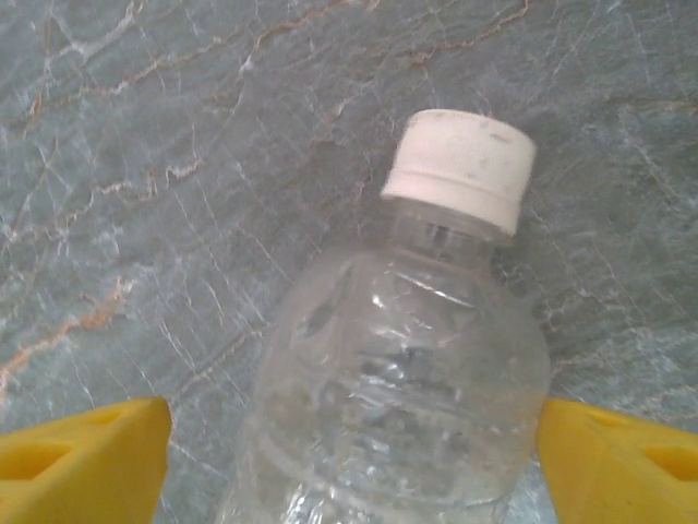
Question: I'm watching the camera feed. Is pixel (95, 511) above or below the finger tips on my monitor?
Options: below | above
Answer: below

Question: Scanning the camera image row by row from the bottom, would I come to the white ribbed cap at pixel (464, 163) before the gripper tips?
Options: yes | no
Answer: no

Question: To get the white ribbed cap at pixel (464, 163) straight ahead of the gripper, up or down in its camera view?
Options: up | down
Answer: up

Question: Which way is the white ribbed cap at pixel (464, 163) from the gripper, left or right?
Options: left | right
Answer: right

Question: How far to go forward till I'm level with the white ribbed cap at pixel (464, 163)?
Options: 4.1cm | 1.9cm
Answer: 1.9cm

